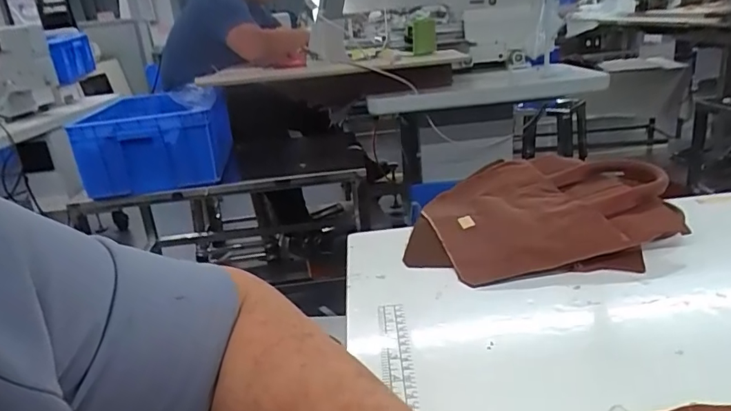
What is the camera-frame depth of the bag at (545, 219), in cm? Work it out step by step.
Opposite edges: (404, 253), (689, 228)
Real span parallel to the image plane: about 31.5 cm
Apparent span = sqrt((689 - 404)^2 + (253 - 228)^2) = 286 px
Focal length: about 520 px
Depth = focal length * real span / apparent span = 520 * 31.5 / 286 = 57.3 cm
